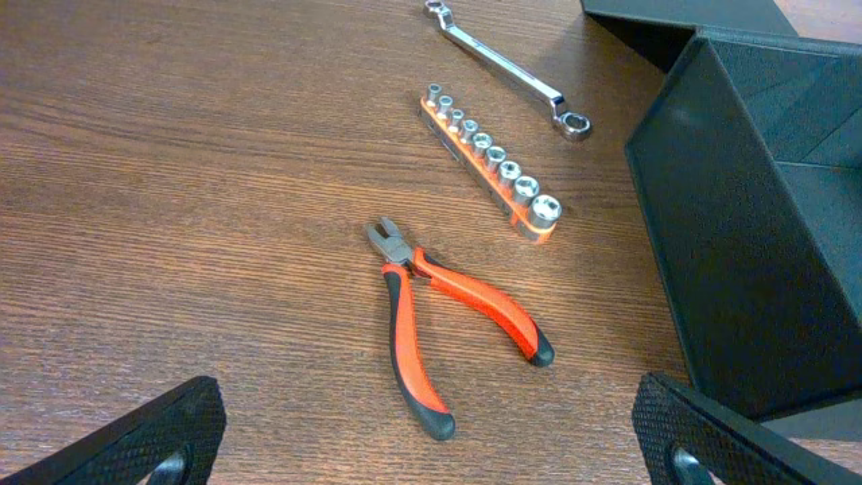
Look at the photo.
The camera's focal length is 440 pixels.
<question>Is the pliers to your left, gripper-wise?
(a) No
(b) Yes</question>
<answer>b</answer>
<question>In the wrist cam view, is the silver wrench up or down from where the gripper points, and by how much?</question>
<answer>up by 17 mm</answer>
<question>How far do the fingertips need to slide left or right to match up with the silver wrench?
(a) right by 92 mm
(b) left by 92 mm</question>
<answer>a</answer>
<question>Distance from the jaw tips to the silver wrench along the approach axis?
(a) 225 mm
(b) 365 mm</question>
<answer>a</answer>
<question>Would the hand remain short of the pliers following a 60 mm forward move along its axis?
(a) No
(b) Yes</question>
<answer>b</answer>
